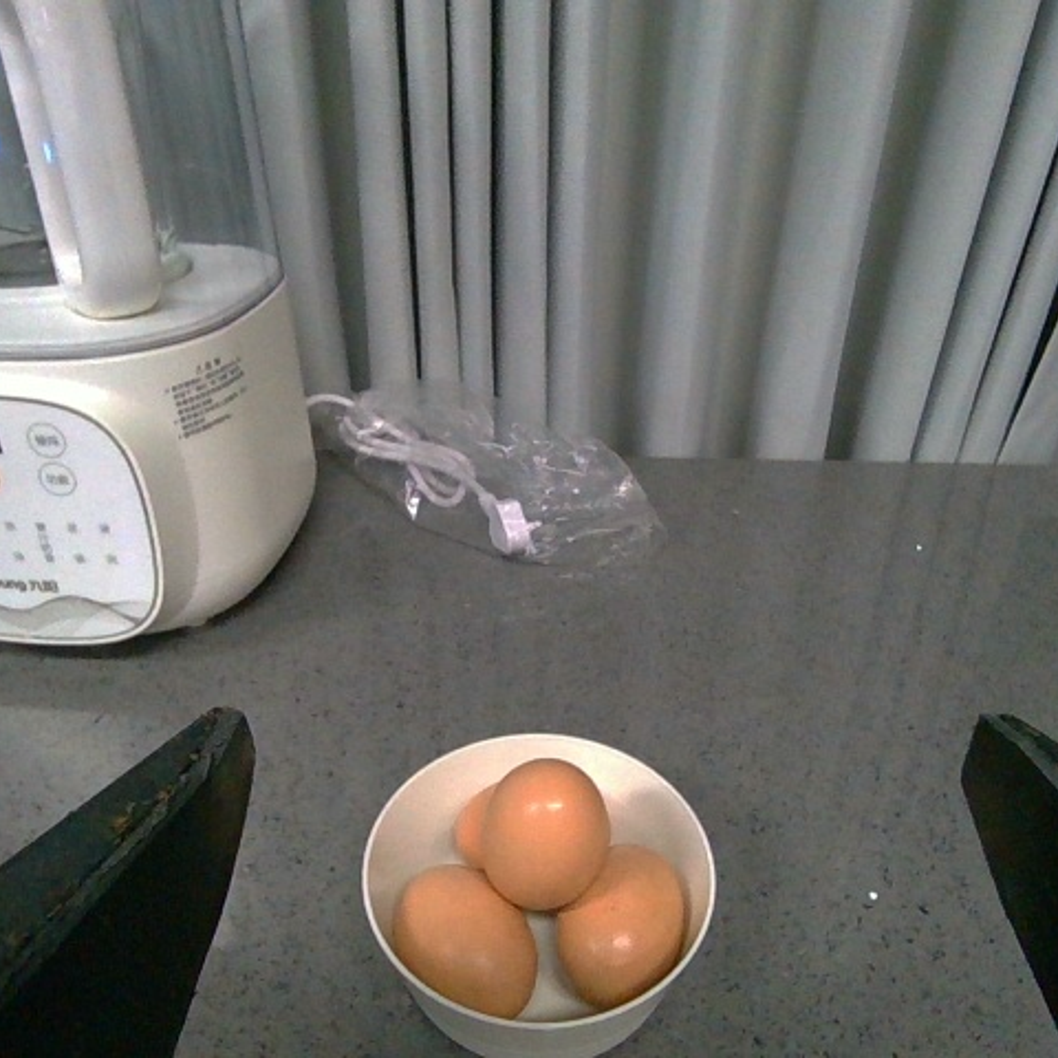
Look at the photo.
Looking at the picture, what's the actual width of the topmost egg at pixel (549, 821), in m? 0.040 m
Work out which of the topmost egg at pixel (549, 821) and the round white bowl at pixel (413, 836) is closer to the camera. The topmost egg
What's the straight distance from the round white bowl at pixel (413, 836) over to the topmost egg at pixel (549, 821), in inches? 2.8 in
